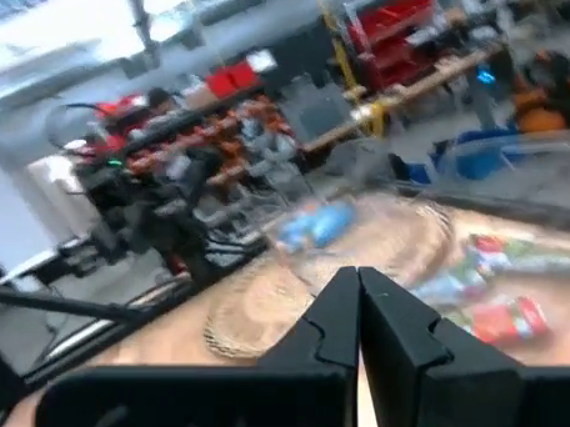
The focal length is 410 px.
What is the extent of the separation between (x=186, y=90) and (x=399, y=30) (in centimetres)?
301.8

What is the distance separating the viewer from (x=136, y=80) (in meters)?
4.813

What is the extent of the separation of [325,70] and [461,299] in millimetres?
5013

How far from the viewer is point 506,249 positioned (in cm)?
36.8

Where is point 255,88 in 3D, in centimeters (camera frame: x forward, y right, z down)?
(245.8, -17.1, -75.7)

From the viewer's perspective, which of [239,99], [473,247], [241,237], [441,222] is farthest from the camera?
[239,99]

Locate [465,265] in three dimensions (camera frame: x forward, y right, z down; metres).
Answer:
(0.374, 0.173, 0.050)

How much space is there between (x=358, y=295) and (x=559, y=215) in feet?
1.320

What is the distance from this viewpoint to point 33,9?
4253mm

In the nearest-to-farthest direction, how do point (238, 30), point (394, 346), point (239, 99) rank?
point (394, 346) → point (239, 99) → point (238, 30)

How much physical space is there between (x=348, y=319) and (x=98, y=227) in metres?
0.541

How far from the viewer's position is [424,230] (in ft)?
1.725

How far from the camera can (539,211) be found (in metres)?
0.413

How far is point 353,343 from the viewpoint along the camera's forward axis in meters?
0.064

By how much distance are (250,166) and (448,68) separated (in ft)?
5.420

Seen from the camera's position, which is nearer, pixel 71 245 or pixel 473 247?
pixel 473 247

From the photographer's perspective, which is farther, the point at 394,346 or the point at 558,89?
the point at 558,89

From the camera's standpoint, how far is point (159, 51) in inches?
188.66

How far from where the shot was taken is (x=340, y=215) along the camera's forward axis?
2.222 feet

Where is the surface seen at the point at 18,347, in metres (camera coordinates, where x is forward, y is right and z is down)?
(3.933, -2.458, 1.244)

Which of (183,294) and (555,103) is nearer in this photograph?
(183,294)

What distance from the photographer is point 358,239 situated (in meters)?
0.613

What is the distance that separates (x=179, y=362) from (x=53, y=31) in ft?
15.875
